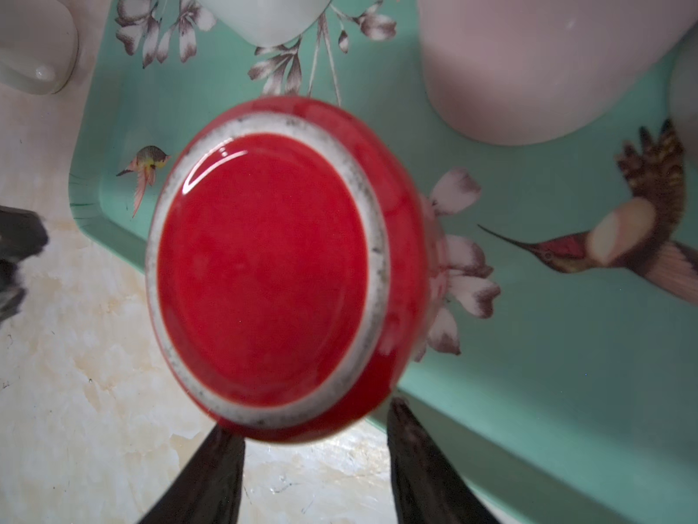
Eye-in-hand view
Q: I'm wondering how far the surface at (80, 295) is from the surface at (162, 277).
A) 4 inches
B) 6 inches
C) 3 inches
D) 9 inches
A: D) 9 inches
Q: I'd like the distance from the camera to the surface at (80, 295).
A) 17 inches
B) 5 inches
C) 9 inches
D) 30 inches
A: C) 9 inches
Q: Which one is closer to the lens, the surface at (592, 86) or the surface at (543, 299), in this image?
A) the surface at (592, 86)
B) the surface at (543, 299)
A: A) the surface at (592, 86)
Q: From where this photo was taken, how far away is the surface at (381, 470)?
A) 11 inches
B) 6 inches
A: B) 6 inches
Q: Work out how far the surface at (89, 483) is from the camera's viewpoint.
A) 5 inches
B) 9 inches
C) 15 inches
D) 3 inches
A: B) 9 inches
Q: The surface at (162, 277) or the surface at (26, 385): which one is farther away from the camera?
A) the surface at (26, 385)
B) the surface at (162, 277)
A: A) the surface at (26, 385)
